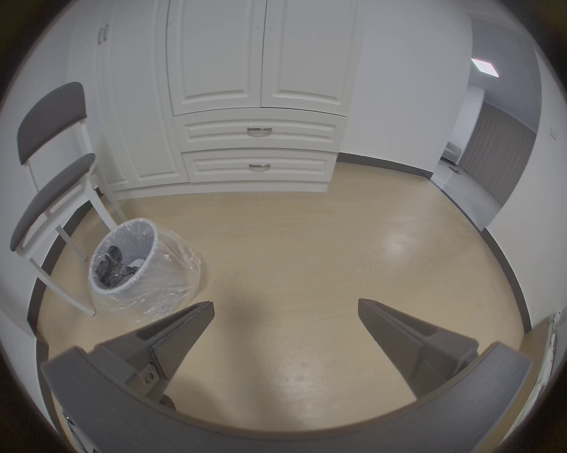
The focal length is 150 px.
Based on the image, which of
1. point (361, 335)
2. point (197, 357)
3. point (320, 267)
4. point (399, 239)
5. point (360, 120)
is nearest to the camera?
point (197, 357)

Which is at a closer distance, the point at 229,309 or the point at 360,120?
the point at 229,309

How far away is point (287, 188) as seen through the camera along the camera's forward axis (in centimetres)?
86.8

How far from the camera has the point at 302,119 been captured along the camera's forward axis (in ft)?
1.92

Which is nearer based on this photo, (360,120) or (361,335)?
(361,335)

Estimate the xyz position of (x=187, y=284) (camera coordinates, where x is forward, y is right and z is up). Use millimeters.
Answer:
(354, -260, -154)

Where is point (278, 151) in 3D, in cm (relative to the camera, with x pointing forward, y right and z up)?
(69.3, -2.4, 36.5)

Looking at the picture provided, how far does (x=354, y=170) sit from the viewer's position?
1238 millimetres

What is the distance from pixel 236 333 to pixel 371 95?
167.4 centimetres

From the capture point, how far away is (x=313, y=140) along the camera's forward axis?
65.8 centimetres

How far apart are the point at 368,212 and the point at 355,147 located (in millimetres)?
783

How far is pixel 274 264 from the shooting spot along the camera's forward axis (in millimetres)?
549

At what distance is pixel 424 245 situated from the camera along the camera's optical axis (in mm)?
665

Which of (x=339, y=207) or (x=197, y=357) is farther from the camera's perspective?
(x=339, y=207)

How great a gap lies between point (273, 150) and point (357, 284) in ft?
2.23

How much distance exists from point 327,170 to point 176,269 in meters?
0.80

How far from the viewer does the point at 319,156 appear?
72.7 cm

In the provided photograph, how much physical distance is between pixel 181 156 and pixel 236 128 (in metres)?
0.32

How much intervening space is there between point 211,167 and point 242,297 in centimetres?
64.4

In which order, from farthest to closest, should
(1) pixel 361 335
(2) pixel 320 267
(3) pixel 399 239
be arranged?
(3) pixel 399 239 → (2) pixel 320 267 → (1) pixel 361 335

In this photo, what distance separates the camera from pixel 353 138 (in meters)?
1.17

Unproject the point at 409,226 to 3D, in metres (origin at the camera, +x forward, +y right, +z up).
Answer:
(0.768, 0.758, 0.005)

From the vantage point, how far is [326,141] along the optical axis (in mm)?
663
